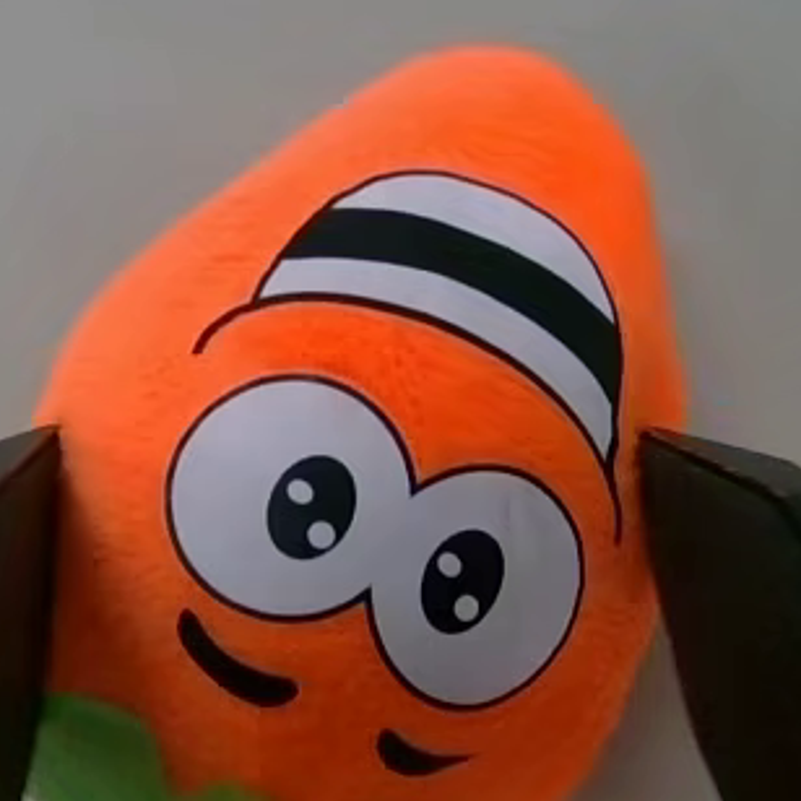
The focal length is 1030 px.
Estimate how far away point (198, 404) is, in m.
0.095
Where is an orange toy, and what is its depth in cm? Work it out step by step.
Pixel: (349, 409)
Edge pixels: (69, 484), (630, 457)
Size in the image = √((630 − 69)² + (484 − 457)²) = 562 px
Real size ≈ 5.5 cm
Distance = focal length × real size ÷ size in the image = 1030 × 5.5 ÷ 562 = 10.1 cm
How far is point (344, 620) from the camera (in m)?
0.090
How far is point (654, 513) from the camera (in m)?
0.101
